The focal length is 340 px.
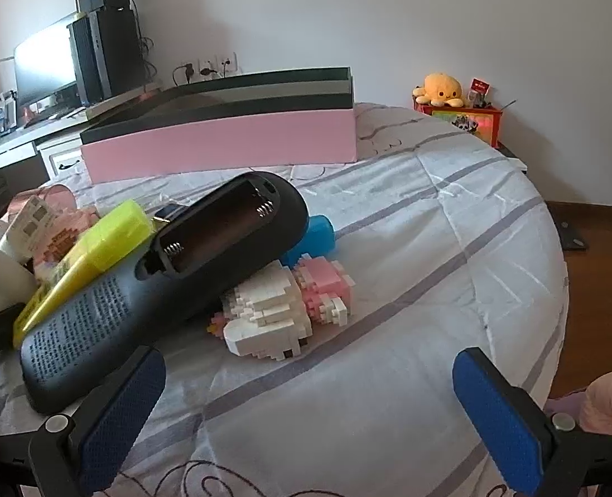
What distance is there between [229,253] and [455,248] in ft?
0.36

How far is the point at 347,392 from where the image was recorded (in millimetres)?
104

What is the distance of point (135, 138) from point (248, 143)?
110 mm

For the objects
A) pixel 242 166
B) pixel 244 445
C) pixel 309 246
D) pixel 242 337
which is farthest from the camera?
pixel 242 166

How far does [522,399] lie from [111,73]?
137.6 centimetres

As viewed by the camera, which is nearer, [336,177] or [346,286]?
[346,286]

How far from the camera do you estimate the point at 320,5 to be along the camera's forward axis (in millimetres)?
1064

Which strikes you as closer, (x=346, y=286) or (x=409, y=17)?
(x=346, y=286)

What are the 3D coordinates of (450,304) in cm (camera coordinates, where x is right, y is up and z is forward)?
(6.0, -2.3, 13.2)

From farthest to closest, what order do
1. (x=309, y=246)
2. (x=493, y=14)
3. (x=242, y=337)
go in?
(x=493, y=14)
(x=309, y=246)
(x=242, y=337)

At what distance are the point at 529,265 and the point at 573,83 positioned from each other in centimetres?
159.2

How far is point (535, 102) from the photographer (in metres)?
1.15

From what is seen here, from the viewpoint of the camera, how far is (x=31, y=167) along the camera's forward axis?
1579 mm

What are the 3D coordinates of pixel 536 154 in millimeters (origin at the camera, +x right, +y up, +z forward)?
(1060, 437, 1281)

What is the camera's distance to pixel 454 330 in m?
0.12

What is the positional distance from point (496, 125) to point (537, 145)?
1.337ft

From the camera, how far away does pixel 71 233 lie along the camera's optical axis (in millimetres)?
162

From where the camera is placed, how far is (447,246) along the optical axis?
0.16m

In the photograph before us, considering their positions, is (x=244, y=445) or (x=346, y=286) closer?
(x=244, y=445)

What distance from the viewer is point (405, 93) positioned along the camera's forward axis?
1233 millimetres

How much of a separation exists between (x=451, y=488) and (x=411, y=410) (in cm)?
3.1

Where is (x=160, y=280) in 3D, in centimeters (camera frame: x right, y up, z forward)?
(-5.3, -1.2, 11.7)

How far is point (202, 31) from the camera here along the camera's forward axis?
1146mm
